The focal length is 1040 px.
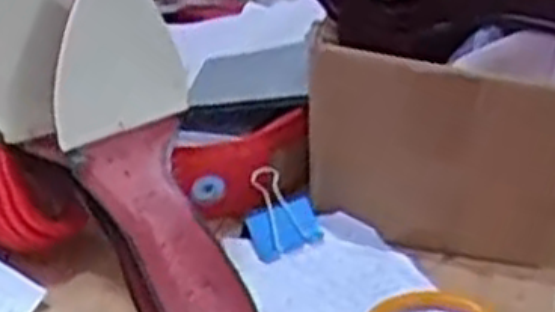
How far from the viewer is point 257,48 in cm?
85.9

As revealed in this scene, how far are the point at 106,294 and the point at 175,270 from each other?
0.229 ft

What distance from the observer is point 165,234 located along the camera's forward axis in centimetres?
64.0

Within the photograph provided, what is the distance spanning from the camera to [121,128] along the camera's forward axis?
679 millimetres

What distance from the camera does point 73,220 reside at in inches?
27.32

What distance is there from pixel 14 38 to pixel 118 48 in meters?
0.065

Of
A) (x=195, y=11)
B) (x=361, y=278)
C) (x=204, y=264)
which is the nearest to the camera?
(x=204, y=264)

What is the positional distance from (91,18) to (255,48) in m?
0.227

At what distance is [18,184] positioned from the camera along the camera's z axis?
695 mm

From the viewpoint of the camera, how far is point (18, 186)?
0.694 m

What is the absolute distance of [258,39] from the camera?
86.1 cm

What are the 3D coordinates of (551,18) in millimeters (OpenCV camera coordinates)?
(185, -93, 702)

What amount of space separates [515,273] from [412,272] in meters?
0.070

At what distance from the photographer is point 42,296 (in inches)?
26.36

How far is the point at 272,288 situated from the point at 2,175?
197 mm

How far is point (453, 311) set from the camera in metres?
0.650

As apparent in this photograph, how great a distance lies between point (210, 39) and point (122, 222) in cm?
30.3

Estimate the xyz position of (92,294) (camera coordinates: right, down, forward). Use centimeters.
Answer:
(-12.2, 9.2, 68.2)

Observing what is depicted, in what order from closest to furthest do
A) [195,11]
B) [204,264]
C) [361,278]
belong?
[204,264]
[361,278]
[195,11]

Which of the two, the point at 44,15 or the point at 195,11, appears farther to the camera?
the point at 195,11

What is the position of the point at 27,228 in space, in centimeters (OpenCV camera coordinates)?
(-16.4, 4.8, 68.2)

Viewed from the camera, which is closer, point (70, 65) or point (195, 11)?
point (70, 65)
